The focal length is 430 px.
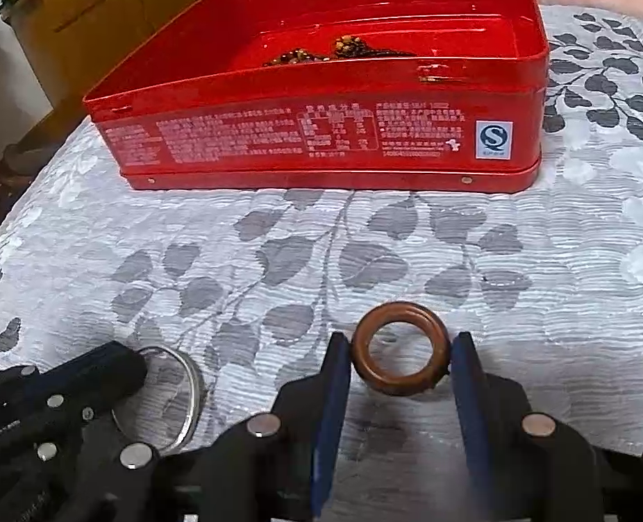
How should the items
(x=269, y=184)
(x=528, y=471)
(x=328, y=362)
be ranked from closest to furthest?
(x=528, y=471)
(x=328, y=362)
(x=269, y=184)

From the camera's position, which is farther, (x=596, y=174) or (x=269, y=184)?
(x=269, y=184)

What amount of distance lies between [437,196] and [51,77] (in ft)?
5.909

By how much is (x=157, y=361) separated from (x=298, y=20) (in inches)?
12.84

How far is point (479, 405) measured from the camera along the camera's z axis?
8.0 centimetres

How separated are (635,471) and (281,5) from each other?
0.414 m

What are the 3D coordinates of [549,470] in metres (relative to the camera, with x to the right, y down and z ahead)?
(0.037, 0.036, 0.058)

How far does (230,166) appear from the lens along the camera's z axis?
0.213m

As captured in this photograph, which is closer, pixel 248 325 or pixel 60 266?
pixel 248 325

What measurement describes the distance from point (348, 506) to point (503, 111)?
0.152m

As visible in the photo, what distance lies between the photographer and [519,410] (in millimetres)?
77

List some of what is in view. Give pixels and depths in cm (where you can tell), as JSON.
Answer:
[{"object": "brown wooden ring", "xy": [400, 359]}, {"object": "red tin", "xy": [330, 121], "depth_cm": 17.5}]

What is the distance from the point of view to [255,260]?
192 millimetres

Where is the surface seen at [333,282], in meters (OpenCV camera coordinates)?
(0.005, 0.009, 0.173)

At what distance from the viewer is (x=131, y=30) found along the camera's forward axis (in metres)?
1.348

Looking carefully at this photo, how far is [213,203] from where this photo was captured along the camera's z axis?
22.6cm

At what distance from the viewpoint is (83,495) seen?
6.0cm

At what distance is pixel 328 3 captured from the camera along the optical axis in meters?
0.334
